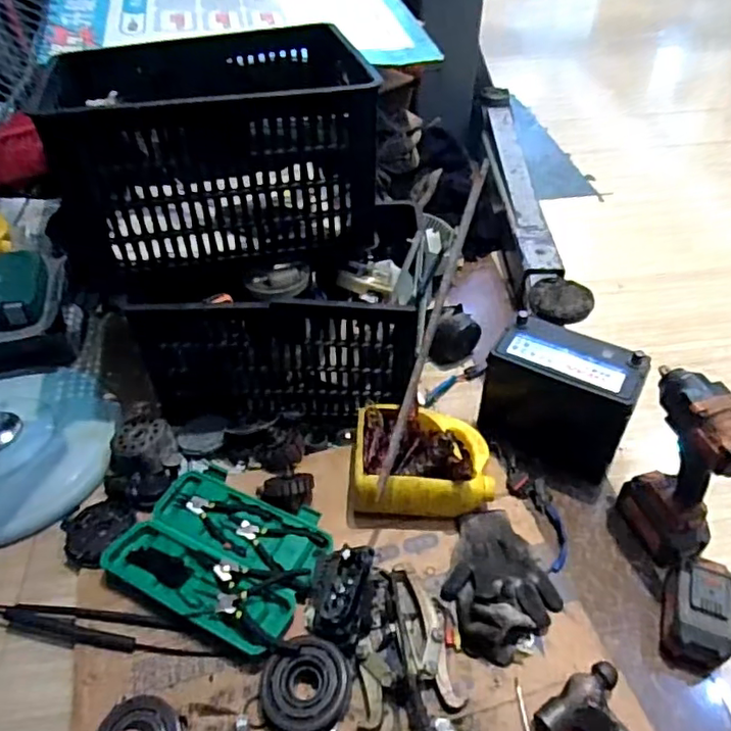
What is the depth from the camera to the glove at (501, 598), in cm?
86.3
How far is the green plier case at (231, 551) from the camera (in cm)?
90.0
